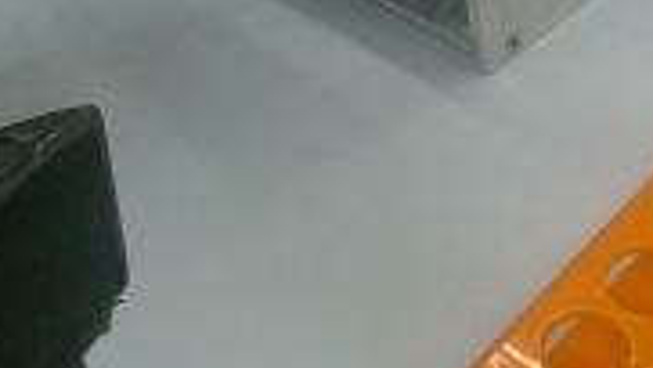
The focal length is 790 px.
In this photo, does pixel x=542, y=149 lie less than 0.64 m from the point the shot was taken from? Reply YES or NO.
YES
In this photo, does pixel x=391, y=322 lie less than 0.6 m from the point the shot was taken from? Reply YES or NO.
YES
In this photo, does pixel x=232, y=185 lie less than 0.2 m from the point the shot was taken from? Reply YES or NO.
NO
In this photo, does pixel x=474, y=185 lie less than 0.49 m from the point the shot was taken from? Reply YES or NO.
YES
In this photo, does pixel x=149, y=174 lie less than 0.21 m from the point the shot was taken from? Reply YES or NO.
NO
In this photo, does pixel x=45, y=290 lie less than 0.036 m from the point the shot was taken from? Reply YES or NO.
NO
